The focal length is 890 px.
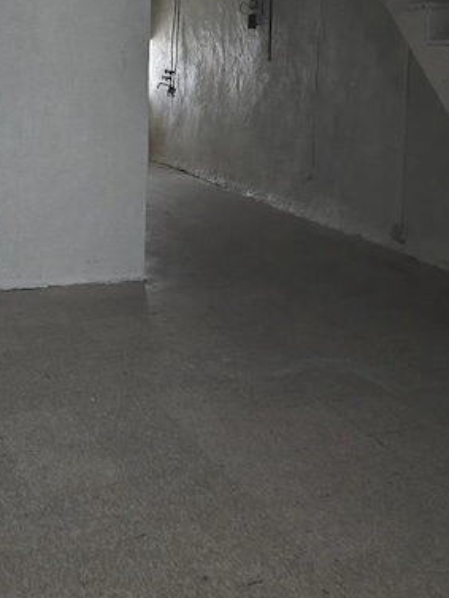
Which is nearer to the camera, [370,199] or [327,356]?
[327,356]

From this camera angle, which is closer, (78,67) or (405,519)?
(405,519)

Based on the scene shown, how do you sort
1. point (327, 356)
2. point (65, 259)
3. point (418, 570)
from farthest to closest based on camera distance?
point (65, 259) → point (327, 356) → point (418, 570)

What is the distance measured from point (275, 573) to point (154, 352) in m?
1.77

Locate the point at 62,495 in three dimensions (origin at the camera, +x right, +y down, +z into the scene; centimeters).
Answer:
(-53, 63, 297)

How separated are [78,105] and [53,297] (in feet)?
3.66

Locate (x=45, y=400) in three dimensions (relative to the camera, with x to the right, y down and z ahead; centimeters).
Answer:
(-73, 41, 369)

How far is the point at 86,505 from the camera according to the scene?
2923mm

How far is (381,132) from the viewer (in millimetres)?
6542

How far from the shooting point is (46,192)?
16.7ft

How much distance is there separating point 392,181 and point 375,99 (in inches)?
24.9

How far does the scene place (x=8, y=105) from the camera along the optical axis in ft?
16.0

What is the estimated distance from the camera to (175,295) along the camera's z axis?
5199mm

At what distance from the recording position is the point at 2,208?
501cm

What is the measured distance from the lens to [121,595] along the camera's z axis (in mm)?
2488

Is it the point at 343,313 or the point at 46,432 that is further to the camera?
the point at 343,313

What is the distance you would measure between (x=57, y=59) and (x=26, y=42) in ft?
0.68

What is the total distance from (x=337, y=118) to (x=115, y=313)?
3061 millimetres

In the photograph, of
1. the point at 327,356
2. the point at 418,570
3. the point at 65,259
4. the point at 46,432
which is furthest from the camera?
the point at 65,259

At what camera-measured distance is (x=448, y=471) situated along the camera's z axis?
3277 mm

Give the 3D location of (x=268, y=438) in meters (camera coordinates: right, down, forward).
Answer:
(0.16, 0.51, 3.44)

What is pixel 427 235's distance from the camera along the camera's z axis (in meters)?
6.21

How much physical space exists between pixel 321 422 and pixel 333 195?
383 centimetres
